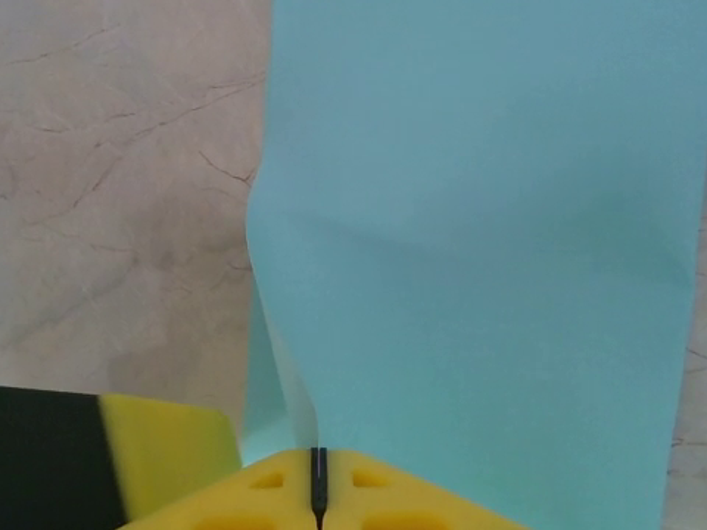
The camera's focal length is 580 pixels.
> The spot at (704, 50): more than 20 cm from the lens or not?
no
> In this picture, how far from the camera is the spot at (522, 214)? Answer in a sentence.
It's 12.3 cm away.
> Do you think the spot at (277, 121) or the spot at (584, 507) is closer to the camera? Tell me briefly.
Should be the spot at (584, 507).
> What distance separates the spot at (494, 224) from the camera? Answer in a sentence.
It's about 12.5 cm away.
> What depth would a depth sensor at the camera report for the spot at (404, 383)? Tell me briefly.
Estimated at 13.0 cm.
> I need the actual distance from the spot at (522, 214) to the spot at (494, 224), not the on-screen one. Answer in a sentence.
I get 0.6 cm.
